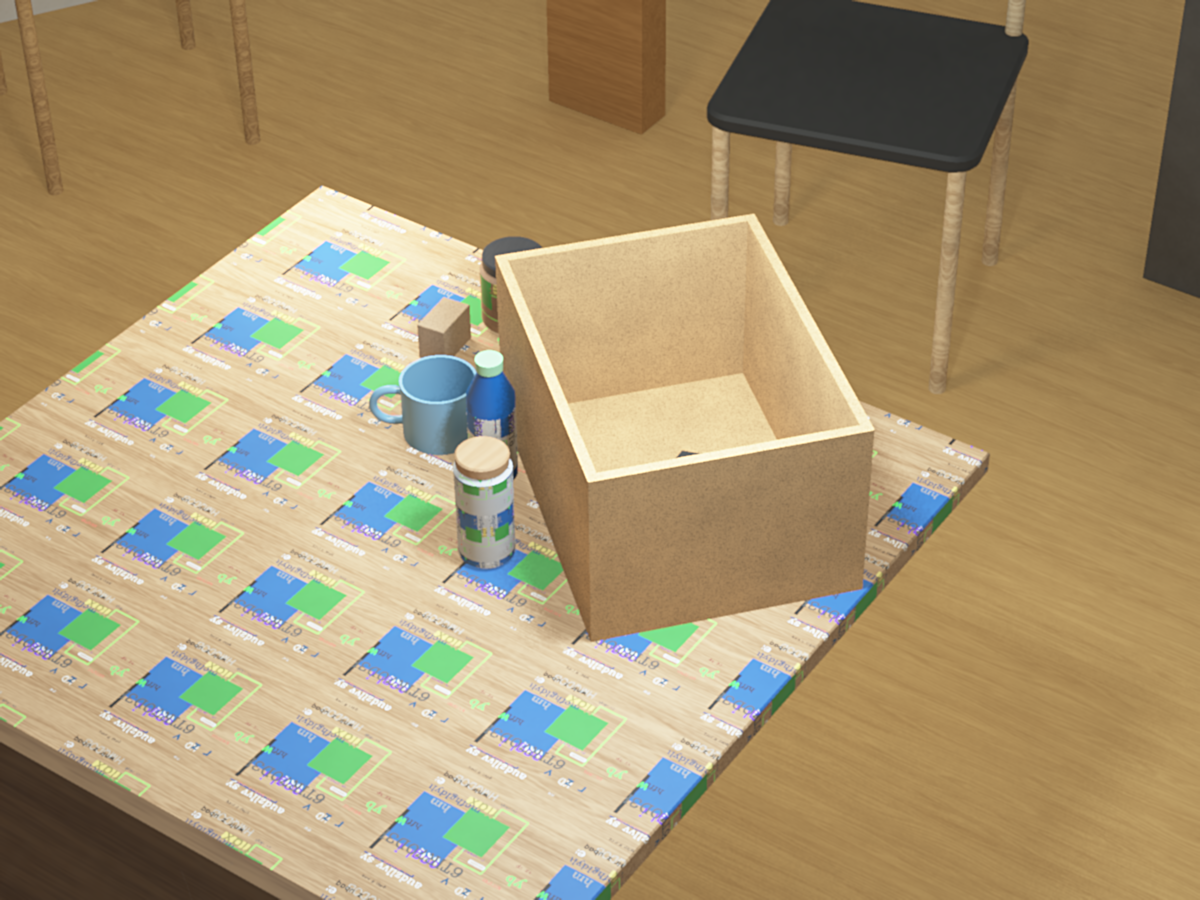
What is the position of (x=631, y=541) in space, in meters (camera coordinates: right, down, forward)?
(0.032, 0.093, 2.619)

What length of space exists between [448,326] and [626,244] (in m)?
0.276

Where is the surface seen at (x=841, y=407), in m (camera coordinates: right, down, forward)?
(0.250, -0.044, 2.671)

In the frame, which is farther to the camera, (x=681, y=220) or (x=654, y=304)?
(x=681, y=220)

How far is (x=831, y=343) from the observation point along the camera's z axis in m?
4.333

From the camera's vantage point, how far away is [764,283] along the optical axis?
2.876 meters

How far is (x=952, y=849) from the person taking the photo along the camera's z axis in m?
3.469

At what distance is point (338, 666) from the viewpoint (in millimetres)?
2670

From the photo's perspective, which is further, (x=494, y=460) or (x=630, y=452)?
(x=630, y=452)

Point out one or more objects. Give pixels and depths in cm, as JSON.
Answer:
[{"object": "bottle", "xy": [492, 404], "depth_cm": 281.5}, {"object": "mug", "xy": [430, 403], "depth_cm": 288.4}]

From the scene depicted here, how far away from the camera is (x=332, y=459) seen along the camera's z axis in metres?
2.928

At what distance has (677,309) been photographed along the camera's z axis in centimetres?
295.2

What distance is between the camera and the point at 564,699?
2.630 metres

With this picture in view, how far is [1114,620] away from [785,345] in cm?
117.8

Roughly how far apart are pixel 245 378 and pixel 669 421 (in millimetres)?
507

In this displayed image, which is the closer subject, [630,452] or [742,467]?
[742,467]

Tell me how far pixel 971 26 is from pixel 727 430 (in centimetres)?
151.4

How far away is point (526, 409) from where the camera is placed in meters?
2.828
